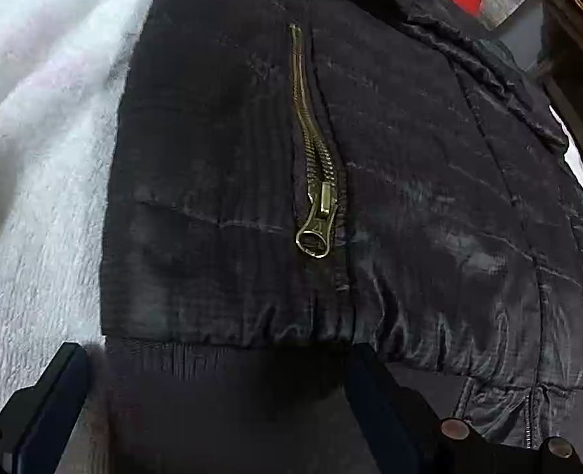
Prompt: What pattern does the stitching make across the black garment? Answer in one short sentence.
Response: The stitching forms quilted, padded bands across the fabric.

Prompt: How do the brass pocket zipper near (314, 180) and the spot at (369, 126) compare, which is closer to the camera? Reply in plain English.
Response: The nearer one is the brass pocket zipper near (314, 180).

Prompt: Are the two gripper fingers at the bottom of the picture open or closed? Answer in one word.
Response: Open

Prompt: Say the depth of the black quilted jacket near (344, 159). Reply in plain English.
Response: Somewhere near 15.6 centimetres.

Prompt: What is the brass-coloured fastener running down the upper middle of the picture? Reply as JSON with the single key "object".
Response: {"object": "zipper"}

